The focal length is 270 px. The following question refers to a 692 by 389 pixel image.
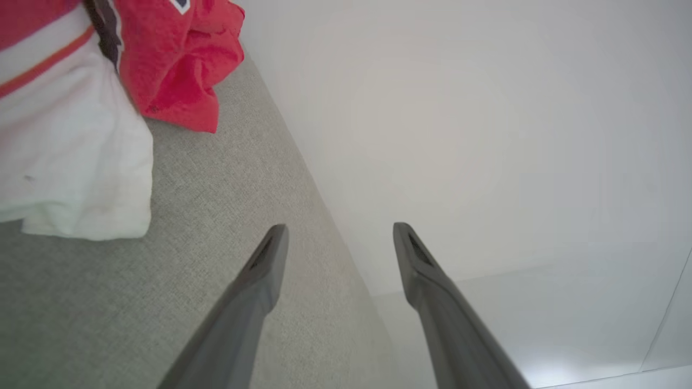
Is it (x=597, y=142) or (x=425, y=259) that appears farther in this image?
(x=597, y=142)

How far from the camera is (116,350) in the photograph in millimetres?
124

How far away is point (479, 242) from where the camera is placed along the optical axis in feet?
2.298

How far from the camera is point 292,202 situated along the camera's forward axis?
0.314 m

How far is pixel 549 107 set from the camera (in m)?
0.482

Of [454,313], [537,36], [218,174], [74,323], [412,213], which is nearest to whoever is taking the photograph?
[454,313]

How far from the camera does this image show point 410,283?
0.082 m

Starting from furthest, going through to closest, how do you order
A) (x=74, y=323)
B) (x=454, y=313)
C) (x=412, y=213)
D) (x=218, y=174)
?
(x=412, y=213), (x=218, y=174), (x=74, y=323), (x=454, y=313)

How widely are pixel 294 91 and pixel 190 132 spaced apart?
0.367 meters

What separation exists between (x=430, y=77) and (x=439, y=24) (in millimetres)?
88

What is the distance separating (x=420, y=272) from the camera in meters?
0.078

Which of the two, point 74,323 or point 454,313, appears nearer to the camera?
point 454,313

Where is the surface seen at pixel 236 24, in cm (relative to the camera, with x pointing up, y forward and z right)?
(17.3, 27.5, -11.3)

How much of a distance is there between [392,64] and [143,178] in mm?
457

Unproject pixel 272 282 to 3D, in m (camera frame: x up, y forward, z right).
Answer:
(-0.028, 0.078, -0.021)

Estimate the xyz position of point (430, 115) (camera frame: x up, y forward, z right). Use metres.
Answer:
(0.146, 0.534, 0.175)

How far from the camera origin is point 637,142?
49.1cm

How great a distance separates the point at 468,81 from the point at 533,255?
20.46 inches

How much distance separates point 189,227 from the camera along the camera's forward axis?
0.580 feet

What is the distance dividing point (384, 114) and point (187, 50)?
421mm

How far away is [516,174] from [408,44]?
36.5 cm

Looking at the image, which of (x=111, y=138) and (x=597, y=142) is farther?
(x=597, y=142)

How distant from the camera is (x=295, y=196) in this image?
12.99 inches
